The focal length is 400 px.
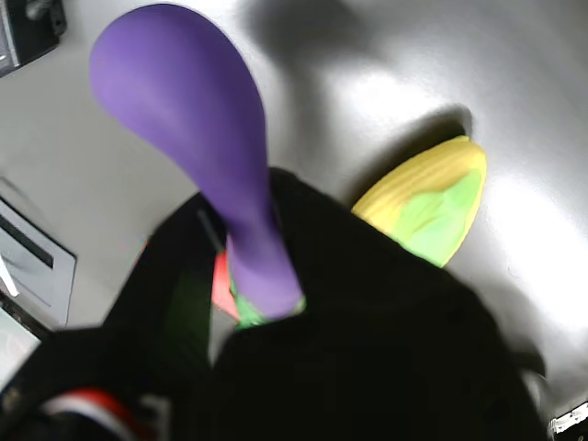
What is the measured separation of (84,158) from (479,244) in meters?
0.24

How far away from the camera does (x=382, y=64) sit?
0.505 ft

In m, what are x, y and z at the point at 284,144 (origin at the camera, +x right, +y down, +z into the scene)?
(0.000, -0.038, 0.191)

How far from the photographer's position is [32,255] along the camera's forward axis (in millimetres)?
312

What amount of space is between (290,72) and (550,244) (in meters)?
0.18

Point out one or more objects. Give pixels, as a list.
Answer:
- purple brinjal (197, 138)

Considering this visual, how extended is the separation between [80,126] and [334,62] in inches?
6.12

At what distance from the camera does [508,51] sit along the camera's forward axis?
133 mm

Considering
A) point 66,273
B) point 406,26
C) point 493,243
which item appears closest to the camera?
point 406,26

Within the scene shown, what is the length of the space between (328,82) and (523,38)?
9.4 cm

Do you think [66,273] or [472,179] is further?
[66,273]

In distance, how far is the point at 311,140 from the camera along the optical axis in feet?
0.61

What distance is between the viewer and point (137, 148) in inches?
8.36

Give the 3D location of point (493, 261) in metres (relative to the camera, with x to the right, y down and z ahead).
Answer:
(0.123, 0.023, 0.206)

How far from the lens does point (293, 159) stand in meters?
0.20

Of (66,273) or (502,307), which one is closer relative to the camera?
(502,307)

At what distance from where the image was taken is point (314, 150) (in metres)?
0.19

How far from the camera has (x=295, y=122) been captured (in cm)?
18.2
